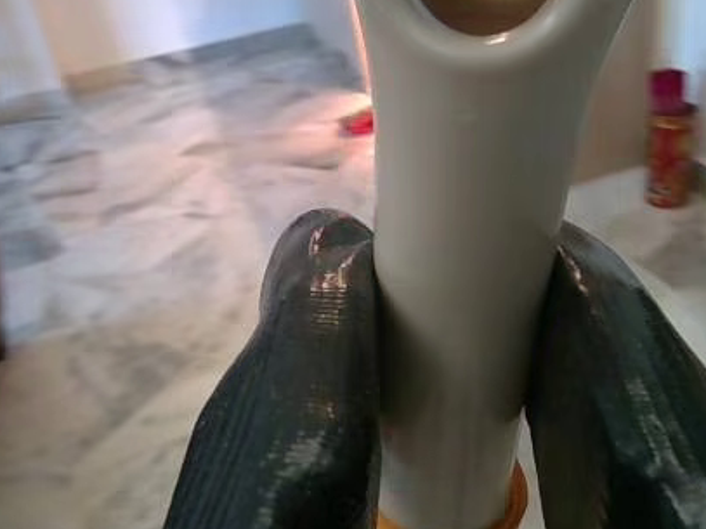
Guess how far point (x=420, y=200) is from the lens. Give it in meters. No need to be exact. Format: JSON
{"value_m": 0.07}
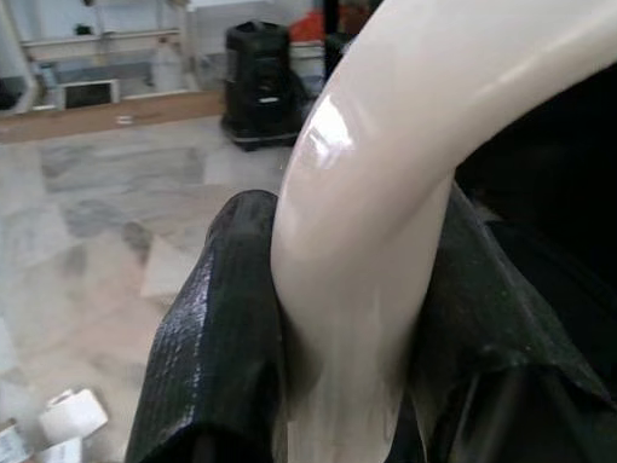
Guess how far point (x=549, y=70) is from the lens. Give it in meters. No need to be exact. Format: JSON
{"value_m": 0.08}
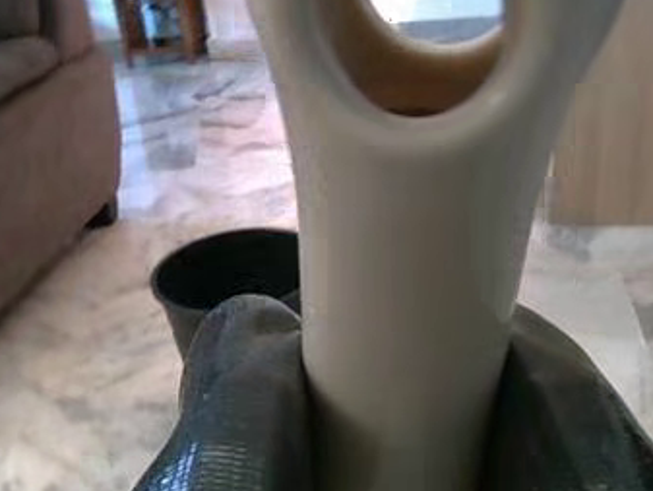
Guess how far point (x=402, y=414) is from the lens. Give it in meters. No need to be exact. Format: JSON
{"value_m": 0.07}
